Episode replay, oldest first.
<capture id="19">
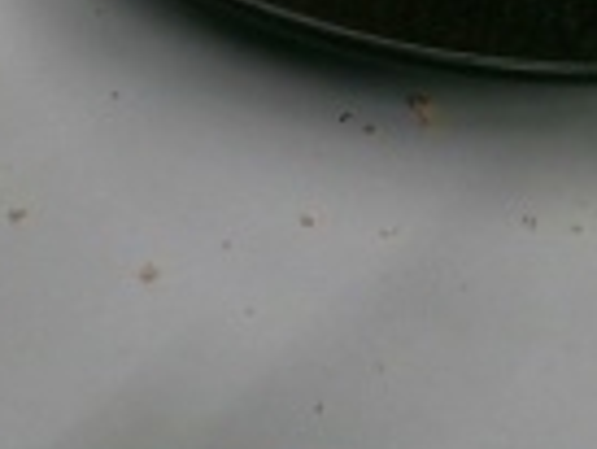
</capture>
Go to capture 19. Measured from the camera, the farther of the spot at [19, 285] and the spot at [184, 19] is the spot at [184, 19].
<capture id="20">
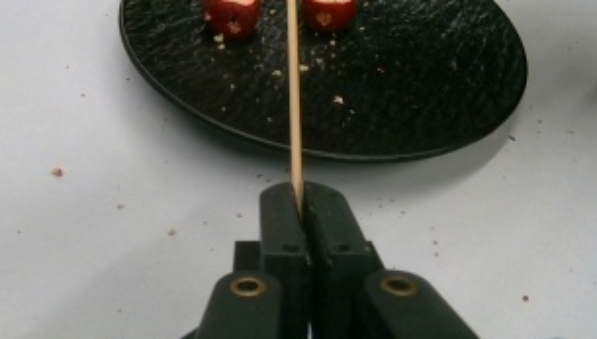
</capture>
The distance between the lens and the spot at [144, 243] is 15.2 cm.
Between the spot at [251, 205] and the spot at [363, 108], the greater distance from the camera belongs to the spot at [363, 108].
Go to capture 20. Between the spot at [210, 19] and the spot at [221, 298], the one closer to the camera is the spot at [221, 298].
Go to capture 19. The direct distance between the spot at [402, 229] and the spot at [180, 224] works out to 3.6 cm.
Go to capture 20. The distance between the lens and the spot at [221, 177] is 17.8 cm.
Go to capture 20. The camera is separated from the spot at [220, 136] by 19.2 cm.
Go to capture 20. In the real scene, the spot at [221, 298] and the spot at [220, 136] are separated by 13.3 cm, point to point.
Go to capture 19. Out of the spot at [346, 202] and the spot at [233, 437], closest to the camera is the spot at [233, 437].
